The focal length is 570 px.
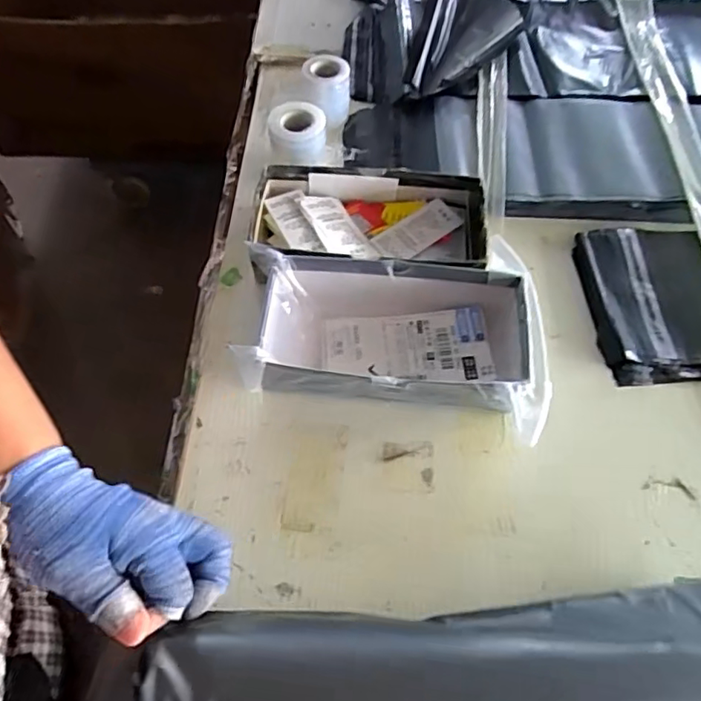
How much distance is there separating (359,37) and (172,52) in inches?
26.55

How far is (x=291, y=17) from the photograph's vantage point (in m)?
0.778

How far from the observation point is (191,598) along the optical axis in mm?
338

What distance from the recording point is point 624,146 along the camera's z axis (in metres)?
0.587

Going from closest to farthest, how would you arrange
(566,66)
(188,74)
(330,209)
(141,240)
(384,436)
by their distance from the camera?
(384,436) → (330,209) → (566,66) → (188,74) → (141,240)

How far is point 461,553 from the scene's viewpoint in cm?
43.8

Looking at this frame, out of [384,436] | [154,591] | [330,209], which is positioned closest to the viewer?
[154,591]

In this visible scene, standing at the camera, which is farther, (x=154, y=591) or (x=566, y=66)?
(x=566, y=66)

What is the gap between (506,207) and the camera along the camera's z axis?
1.929 feet

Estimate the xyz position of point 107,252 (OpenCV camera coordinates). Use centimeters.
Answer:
(-69.8, -28.3, 161.6)

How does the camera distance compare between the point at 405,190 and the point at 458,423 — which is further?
the point at 405,190

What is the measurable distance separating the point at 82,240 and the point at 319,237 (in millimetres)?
1298

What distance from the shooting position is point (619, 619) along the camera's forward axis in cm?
38.0

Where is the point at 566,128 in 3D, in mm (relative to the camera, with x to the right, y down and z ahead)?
(231, -239, 616)

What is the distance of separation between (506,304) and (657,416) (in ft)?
0.506

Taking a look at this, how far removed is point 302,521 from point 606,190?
1.402ft

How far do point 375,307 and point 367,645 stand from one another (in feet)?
0.918

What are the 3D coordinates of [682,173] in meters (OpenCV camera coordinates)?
(0.324, -0.174, 0.569)

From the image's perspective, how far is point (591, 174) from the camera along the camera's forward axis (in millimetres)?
574

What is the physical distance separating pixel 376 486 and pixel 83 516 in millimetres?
223

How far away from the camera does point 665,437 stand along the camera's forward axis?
0.484 metres

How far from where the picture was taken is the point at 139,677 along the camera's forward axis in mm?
319

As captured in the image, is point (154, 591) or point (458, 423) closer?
point (154, 591)
